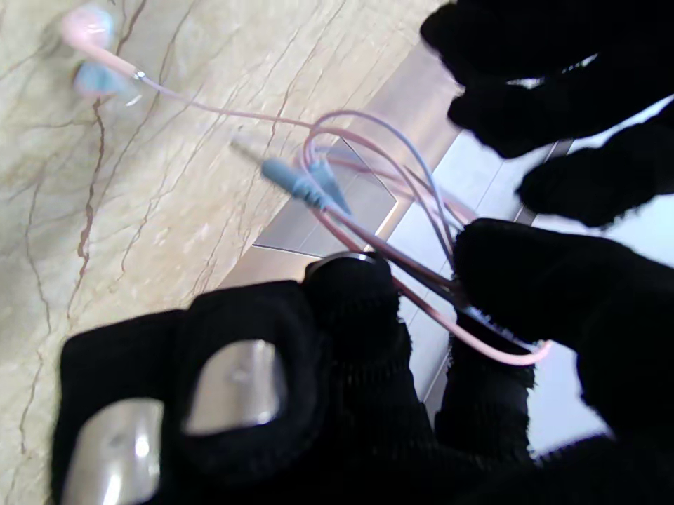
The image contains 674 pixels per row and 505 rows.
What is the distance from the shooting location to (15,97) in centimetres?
15.2

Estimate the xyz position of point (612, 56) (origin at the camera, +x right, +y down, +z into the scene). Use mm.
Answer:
(82, -58, 107)

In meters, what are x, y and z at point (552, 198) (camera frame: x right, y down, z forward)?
(0.063, -0.016, 0.108)

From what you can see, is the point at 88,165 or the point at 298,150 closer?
the point at 88,165

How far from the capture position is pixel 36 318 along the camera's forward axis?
23.1 centimetres

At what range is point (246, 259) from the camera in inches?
19.35

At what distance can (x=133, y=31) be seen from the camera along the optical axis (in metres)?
0.18

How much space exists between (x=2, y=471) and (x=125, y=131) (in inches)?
10.71

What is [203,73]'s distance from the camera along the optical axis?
0.759ft

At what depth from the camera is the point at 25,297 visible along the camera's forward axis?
8.46 inches

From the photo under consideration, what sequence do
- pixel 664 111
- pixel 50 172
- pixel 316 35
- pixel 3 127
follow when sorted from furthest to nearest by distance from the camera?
pixel 316 35, pixel 50 172, pixel 3 127, pixel 664 111

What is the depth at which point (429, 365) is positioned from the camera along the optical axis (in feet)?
1.58

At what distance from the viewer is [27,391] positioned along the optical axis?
0.862 feet

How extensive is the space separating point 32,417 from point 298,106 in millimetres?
320

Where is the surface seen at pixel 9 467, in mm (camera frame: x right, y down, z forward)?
(-240, 158, 295)

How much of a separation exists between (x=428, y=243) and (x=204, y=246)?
31.0cm

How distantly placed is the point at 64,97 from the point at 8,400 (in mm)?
200

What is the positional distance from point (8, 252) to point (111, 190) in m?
0.06

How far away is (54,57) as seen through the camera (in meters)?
0.16

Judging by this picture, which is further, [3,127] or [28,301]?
[28,301]

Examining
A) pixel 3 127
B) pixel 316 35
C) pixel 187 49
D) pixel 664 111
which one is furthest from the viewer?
pixel 316 35

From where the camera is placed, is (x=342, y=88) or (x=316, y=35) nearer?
(x=316, y=35)

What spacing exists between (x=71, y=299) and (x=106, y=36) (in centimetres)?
15.9
